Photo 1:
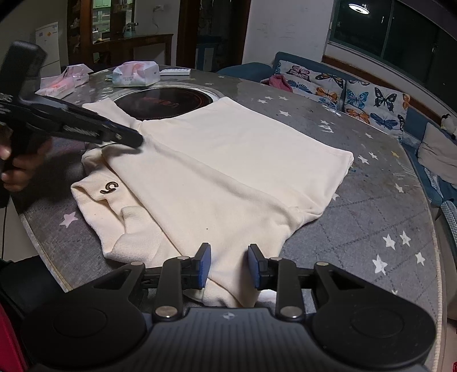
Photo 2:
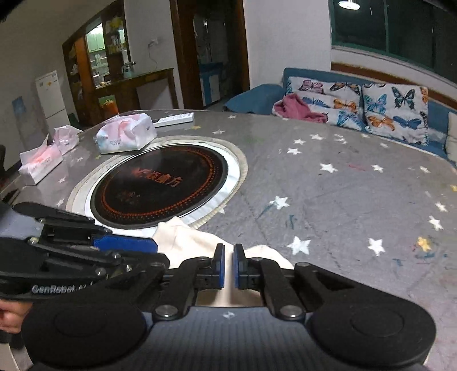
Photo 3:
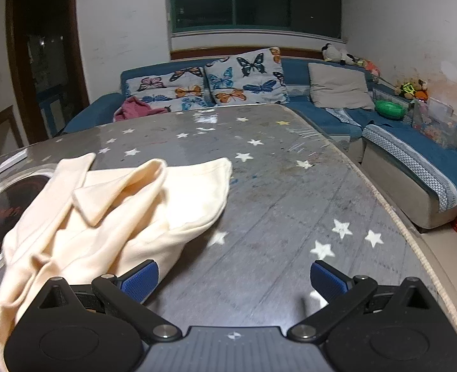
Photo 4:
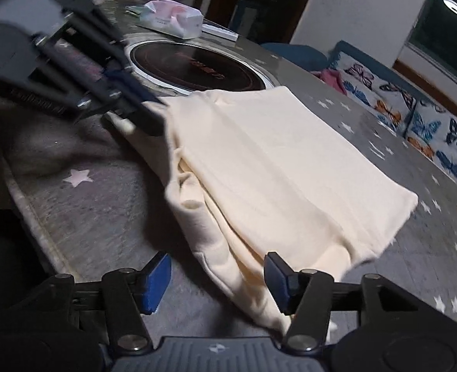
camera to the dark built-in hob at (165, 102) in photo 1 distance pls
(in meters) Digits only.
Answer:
0.422
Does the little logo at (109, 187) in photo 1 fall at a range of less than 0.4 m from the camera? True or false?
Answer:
True.
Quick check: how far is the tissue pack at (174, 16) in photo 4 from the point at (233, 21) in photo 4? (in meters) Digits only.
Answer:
2.709
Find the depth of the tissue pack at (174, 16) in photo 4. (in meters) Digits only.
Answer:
0.510
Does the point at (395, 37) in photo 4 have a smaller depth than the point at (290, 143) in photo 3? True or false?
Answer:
False.
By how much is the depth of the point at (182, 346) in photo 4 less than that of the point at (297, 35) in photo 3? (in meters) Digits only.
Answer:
2.070
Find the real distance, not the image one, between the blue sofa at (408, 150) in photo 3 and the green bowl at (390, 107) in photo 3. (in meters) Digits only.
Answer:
0.634
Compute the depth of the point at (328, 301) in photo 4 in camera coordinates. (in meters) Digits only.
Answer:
0.076
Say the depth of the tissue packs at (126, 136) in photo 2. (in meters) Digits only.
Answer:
0.396
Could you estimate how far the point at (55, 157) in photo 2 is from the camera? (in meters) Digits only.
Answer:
0.425
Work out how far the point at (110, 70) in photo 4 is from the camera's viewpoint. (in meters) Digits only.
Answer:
0.179
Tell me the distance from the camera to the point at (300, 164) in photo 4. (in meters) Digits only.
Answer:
0.312
